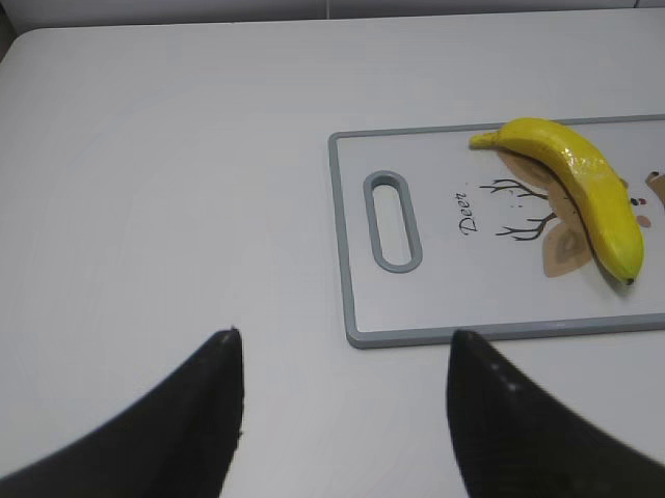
What forward advance puts the fingertips level with the board at [353, 312]? Roughly is fine. Answer: 237 millimetres
Which side would I find the board at [353, 312] on relative to my fingers, left or right? Answer: right
